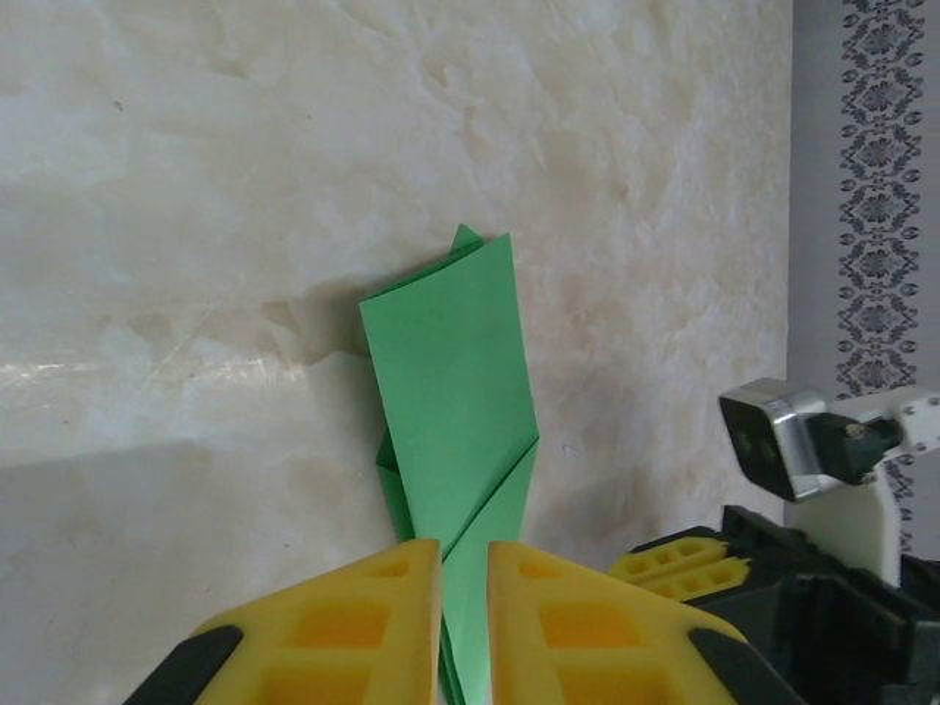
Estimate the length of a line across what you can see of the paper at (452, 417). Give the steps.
True size: about 16.4 cm
Opposite edges: (431, 268), (489, 668)
Size in the image = sqrt((489 - 431)^2 + (668 - 268)^2) = 404 px
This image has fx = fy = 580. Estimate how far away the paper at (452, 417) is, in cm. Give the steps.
Distance from the camera = focal length * true size / size in the image = 580 * 16.4 / 404 = 23.5 cm
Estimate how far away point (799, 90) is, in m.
0.655
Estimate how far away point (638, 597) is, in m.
0.072
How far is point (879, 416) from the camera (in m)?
0.202
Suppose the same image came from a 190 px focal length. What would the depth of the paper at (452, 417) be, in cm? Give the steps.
Distance from the camera = focal length * true size / size in the image = 190 * 16.4 / 404 = 7.7 cm
